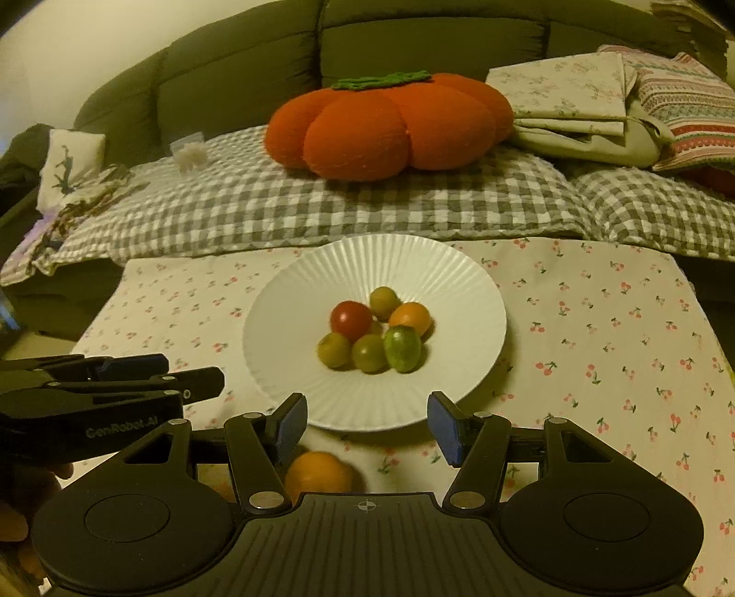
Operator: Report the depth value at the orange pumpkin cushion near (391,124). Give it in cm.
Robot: The camera is 33.9 cm from the orange pumpkin cushion near (391,124).
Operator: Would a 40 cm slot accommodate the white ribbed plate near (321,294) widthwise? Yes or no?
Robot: yes
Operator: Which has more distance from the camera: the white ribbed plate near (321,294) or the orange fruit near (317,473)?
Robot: My answer is the white ribbed plate.
